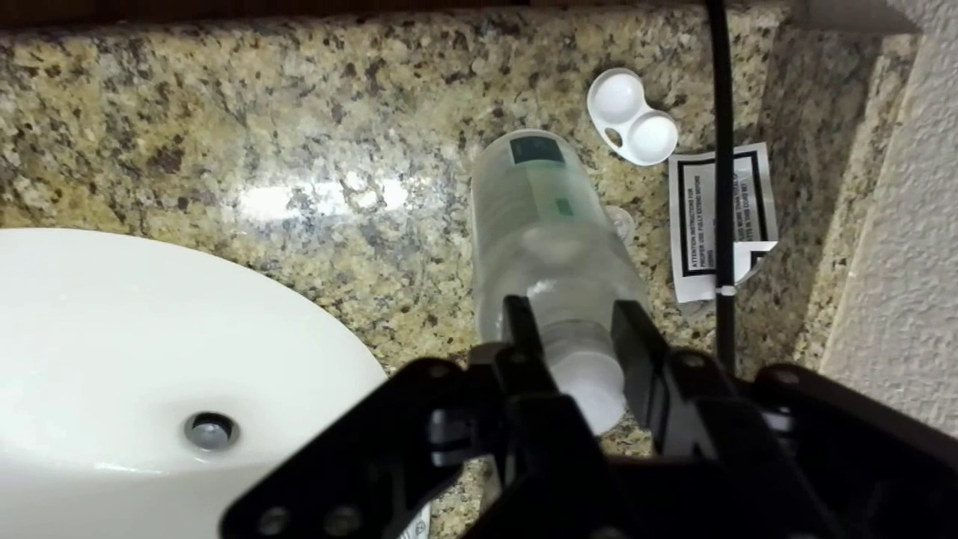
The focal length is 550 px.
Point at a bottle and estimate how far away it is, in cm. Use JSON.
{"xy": [550, 257], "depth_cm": 19.1}
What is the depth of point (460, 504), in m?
0.448
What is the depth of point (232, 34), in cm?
27.6
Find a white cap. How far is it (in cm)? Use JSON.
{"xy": [577, 341], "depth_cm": 16.1}
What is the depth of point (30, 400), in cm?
37.0
